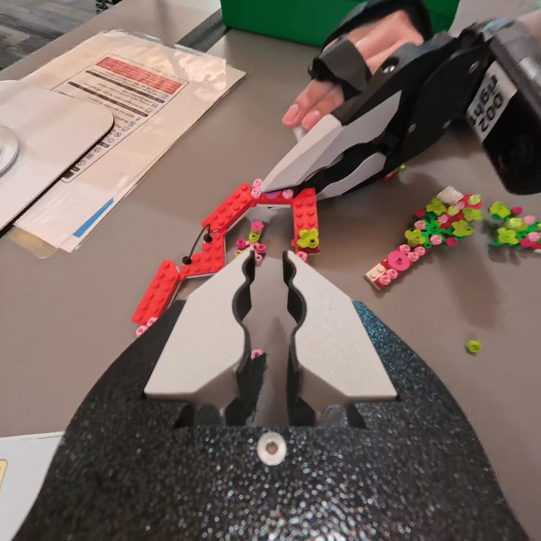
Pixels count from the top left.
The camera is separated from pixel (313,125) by 0.17 meters.
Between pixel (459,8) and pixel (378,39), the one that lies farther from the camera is pixel (459,8).
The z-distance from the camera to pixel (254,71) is 0.31 meters.
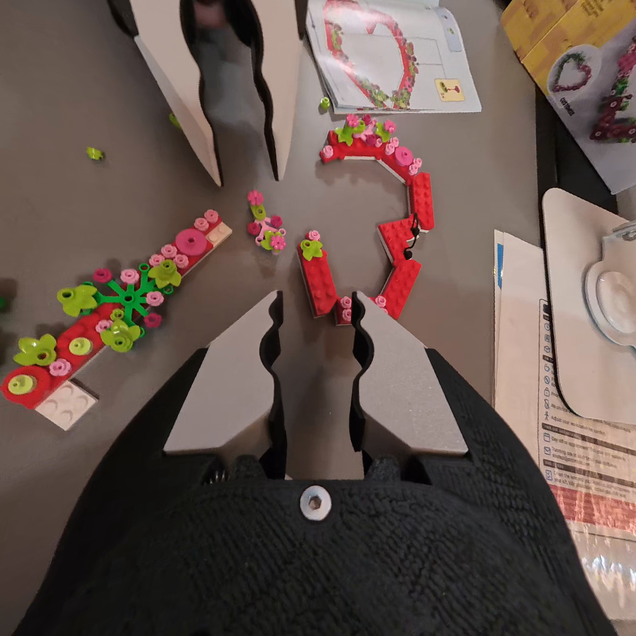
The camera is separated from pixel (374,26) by 0.24 meters.
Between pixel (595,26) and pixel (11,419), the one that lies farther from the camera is pixel (595,26).
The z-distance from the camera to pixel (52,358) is 0.12 meters.
